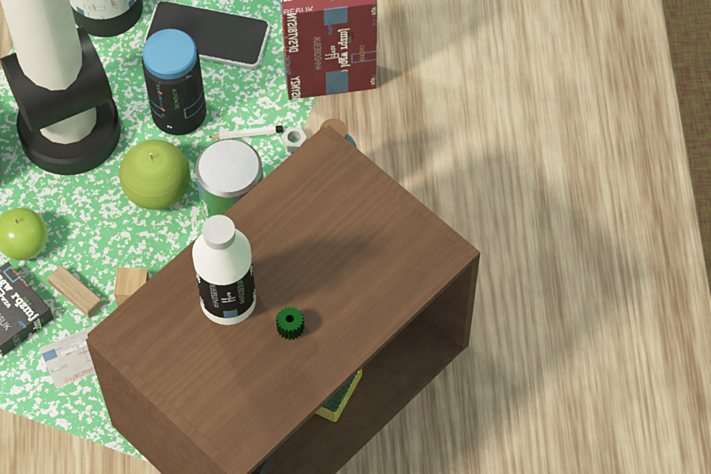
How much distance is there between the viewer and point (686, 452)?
6.779 feet

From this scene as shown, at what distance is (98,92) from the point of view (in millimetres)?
2124

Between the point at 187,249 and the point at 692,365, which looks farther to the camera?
the point at 692,365

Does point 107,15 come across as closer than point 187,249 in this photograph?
No

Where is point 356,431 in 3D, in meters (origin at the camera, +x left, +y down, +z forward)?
(-0.001, 0.211, 2.066)

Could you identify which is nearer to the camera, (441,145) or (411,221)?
(411,221)

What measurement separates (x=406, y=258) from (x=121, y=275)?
37.6cm

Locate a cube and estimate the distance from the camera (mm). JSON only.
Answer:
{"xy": [129, 282], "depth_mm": 2123}

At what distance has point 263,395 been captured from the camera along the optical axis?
72.82 inches

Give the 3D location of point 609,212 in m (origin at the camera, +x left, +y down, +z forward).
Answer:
(-0.294, -0.029, 2.202)

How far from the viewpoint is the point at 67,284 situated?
213.9cm

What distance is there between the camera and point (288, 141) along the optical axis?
222.9 centimetres

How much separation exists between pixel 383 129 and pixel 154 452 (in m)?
0.49

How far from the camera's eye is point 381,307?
189.3 centimetres

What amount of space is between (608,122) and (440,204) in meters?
0.23

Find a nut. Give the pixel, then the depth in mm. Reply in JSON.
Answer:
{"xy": [293, 133], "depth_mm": 2241}

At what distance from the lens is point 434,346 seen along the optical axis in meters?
2.11

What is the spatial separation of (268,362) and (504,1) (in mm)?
679

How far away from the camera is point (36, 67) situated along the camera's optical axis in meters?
2.06
